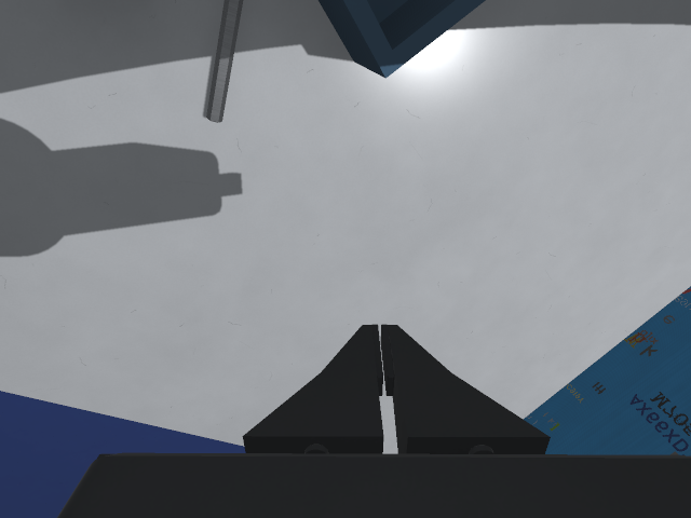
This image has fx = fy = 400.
The distance between the lens and the hex key at 224,58 is 6.7 inches.
The distance from pixel 578,379 to the hex key at 224,58 is 21.0 inches.
The depth of pixel 207,216 exceeds that of pixel 193,85 by 1.4 inches.
The range from the camera to pixel 571,334 is 14.3 inches.
